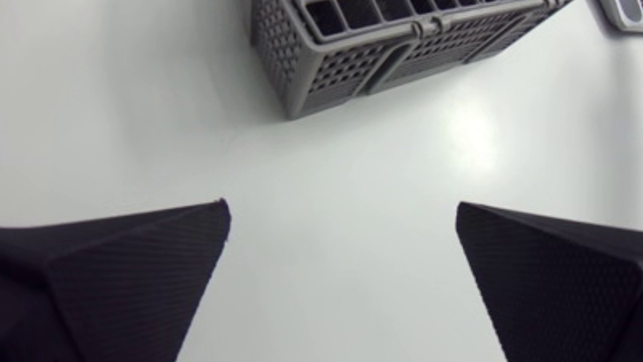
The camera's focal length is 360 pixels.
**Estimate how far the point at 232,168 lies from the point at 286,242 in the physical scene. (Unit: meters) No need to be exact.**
Roughly 0.06 m in a straight line.

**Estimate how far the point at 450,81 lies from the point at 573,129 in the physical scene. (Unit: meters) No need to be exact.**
Roughly 0.15 m in a straight line.

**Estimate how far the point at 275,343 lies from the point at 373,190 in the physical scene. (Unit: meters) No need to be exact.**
Roughly 0.13 m in a straight line.

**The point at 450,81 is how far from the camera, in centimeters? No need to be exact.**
The depth is 28 cm.

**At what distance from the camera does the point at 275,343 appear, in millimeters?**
About 235 mm.

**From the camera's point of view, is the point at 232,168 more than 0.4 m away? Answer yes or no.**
No.

